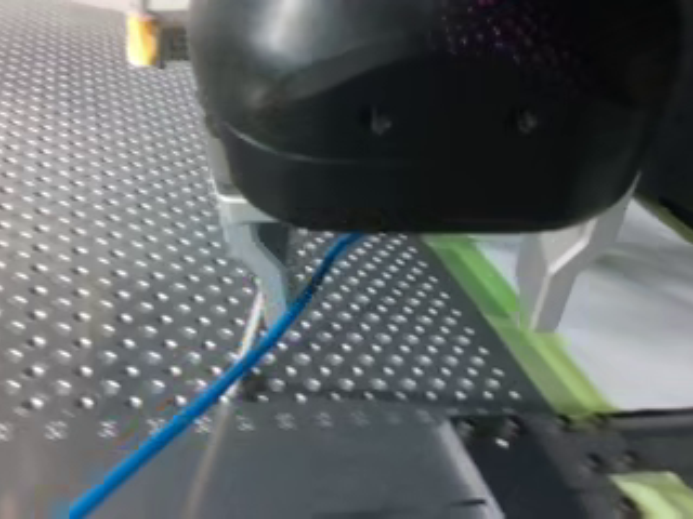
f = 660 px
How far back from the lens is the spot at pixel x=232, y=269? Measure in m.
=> approximately 0.412 m
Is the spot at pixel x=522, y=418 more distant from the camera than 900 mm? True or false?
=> false
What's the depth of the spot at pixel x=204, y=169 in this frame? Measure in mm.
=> approximately 518 mm
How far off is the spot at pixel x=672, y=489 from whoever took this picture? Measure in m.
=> approximately 0.361 m
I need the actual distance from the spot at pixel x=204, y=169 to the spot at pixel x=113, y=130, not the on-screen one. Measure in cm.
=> approximately 7.8 cm
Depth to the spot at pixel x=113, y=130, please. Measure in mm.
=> approximately 524 mm
